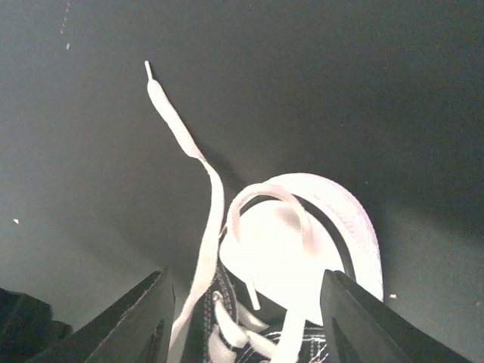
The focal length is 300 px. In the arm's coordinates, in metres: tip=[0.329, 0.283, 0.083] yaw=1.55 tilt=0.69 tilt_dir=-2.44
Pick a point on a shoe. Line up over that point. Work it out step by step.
Shoe: pixel (254, 294)
Spot straight below the gripper: (288, 262)
Offset right in the picture ≈ -0.016 m
Offset up in the picture ≈ -0.015 m
Picture right, in the arm's axes = (cos(yaw), sin(yaw)) = (cos(1.55), sin(1.55)) = (0.021, 1.000)
Picture up, in the arm's axes = (-sin(yaw), cos(yaw)) = (-1.000, 0.021)
Move = offset right · picture right + offset up · picture up = -0.016 · (0.021, 1.000) + (-0.015) · (-1.000, 0.021) = (0.015, -0.016) m
Goal = tip + move = (0.329, 0.283) + (0.015, -0.016) = (0.344, 0.267) m
Distance to move = √(0.015² + (-0.016)²) = 0.022 m
Lined up before the move (within 0.02 m)? 0.022 ≥ 0.02, so no
